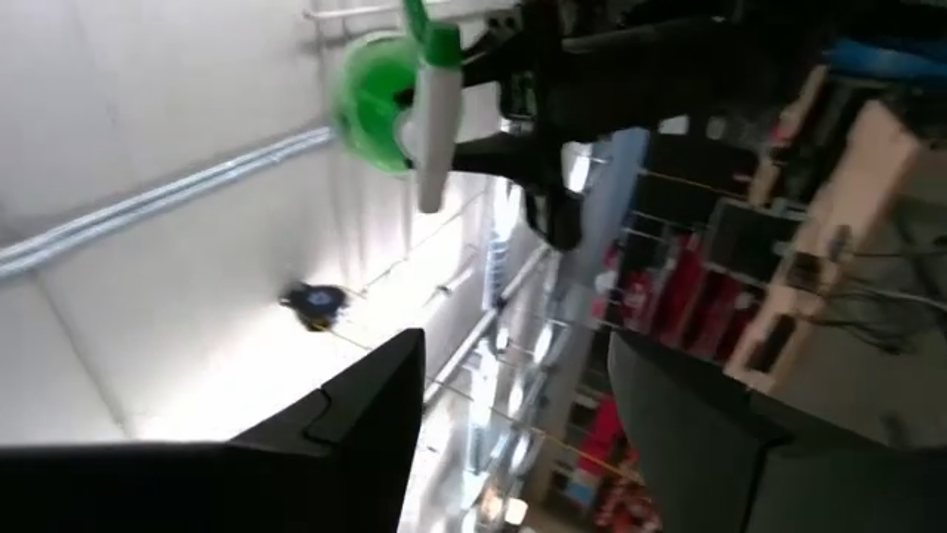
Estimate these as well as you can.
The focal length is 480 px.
### Across and up/down, how far is the bottle at (389,101) from where the TCP is pointing in mm? Roughly is fine. Number only. Use signs: + is left and up.
61, 53

### Looking at this photo, what's the depth of the bottle at (389,101) in mm? Roughly is fine. Number only.
274

